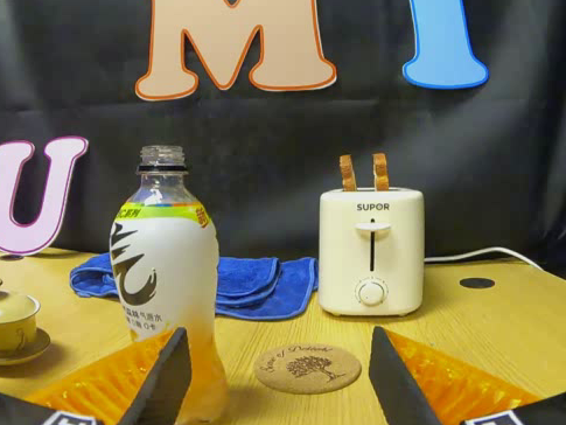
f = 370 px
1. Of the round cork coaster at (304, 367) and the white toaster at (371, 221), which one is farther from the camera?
the white toaster
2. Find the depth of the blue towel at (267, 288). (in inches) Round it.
20 inches
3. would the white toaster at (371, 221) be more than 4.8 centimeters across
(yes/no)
yes
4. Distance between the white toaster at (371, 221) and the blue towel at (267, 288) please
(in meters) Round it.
0.21 meters
